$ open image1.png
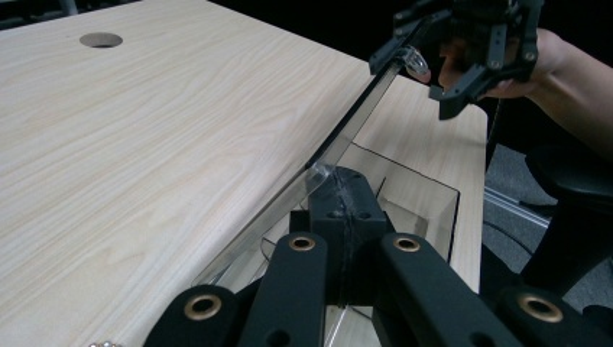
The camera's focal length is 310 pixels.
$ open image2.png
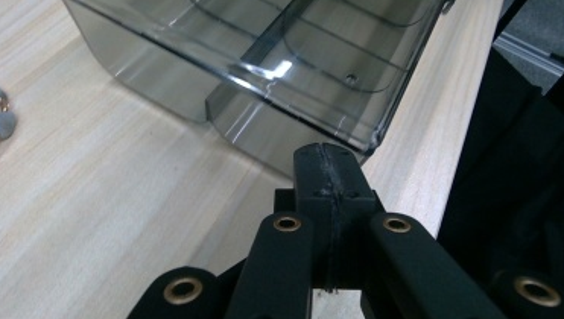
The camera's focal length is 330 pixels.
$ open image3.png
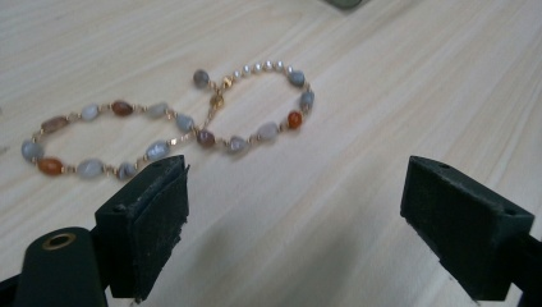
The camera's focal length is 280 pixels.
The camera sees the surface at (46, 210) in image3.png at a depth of 121 mm.
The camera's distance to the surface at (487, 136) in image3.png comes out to 149 mm.
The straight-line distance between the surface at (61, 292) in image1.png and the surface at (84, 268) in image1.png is 18 mm.
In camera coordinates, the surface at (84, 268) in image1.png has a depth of 207 mm.
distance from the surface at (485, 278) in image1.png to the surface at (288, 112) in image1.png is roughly 299 mm
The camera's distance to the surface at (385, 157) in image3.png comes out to 140 mm.
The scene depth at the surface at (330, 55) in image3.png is 177 mm.
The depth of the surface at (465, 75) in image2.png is 186 mm.
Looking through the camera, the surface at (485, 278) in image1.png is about 355 mm away.
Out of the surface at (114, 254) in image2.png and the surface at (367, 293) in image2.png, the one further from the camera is the surface at (114, 254) in image2.png.
